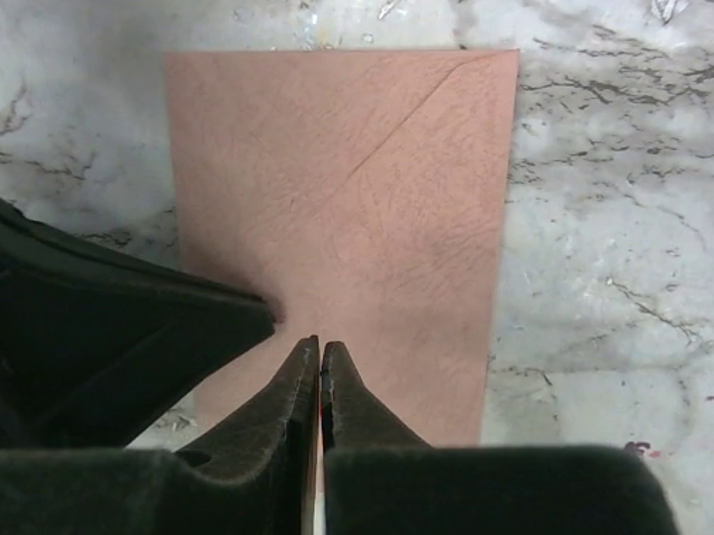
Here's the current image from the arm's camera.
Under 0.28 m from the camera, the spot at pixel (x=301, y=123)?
yes
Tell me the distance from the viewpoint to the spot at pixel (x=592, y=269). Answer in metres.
roughly 0.175 m
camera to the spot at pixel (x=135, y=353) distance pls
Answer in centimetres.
roughly 16.1 cm
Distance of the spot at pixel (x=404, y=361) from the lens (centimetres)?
roughly 19.4 cm
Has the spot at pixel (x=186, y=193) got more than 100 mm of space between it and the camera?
yes
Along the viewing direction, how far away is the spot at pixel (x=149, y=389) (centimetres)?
roughly 16.8 cm
